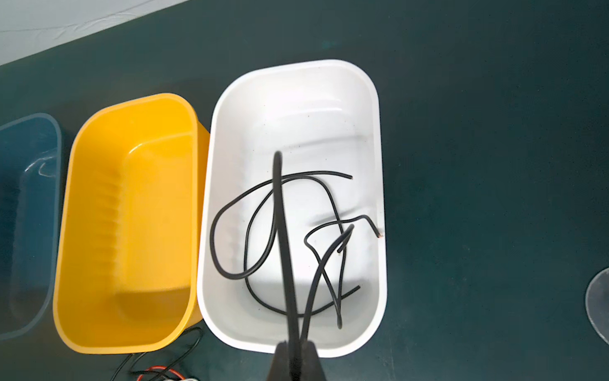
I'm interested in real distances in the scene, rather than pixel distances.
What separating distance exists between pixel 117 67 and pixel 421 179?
1.557ft

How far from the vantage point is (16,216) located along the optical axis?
0.38 meters

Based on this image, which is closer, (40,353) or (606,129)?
(606,129)

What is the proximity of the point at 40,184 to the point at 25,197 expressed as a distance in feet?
0.09

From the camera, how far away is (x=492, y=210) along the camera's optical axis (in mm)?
280

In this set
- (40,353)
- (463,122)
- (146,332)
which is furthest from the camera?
(40,353)

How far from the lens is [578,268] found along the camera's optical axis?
255 millimetres

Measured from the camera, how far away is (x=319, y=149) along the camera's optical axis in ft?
1.07

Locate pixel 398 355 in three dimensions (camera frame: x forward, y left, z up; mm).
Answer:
(263, -88, -144)

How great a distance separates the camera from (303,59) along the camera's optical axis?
36.7cm

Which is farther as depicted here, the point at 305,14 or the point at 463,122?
the point at 305,14

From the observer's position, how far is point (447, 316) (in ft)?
0.87

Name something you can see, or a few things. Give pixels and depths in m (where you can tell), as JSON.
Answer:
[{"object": "thin black cable", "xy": [284, 238]}, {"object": "white rectangular plastic tub", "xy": [375, 151], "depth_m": 0.253}]

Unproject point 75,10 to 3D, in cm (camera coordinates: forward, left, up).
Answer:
(43.5, 36.8, 26.8)

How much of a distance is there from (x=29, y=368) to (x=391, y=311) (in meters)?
0.46

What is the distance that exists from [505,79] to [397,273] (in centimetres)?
22.1

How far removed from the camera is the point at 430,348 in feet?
0.85

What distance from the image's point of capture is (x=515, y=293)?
25.9cm
